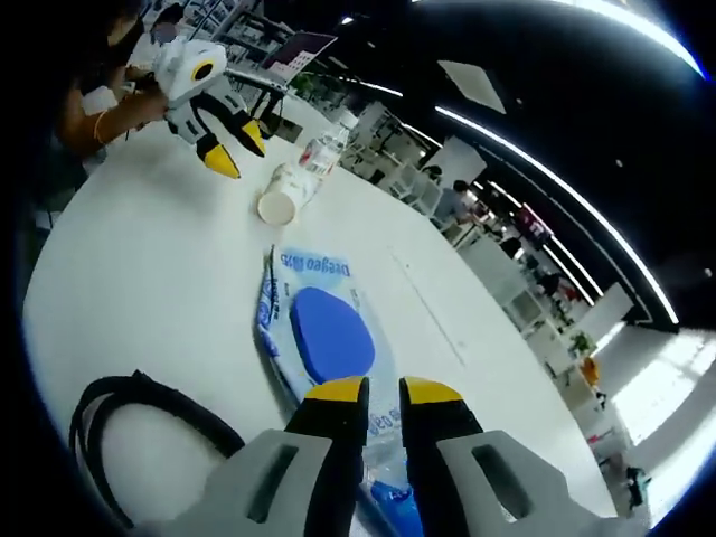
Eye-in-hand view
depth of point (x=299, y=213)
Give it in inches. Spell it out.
fifteen inches
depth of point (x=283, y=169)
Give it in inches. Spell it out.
twelve inches
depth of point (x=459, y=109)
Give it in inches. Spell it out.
one hundred fifty-three inches
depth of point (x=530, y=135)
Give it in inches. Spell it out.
one hundred sixteen inches
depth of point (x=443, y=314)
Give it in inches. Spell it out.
eighteen inches
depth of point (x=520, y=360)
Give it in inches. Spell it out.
twenty-four inches
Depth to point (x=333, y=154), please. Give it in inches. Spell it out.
thirteen inches
